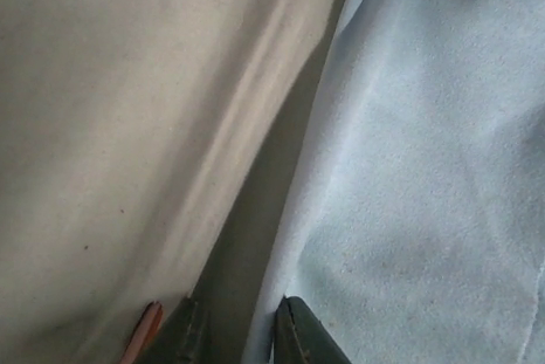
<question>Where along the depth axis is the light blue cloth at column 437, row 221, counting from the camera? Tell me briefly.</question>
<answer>Maybe 10.2 cm.</answer>
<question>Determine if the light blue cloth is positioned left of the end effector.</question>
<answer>no</answer>
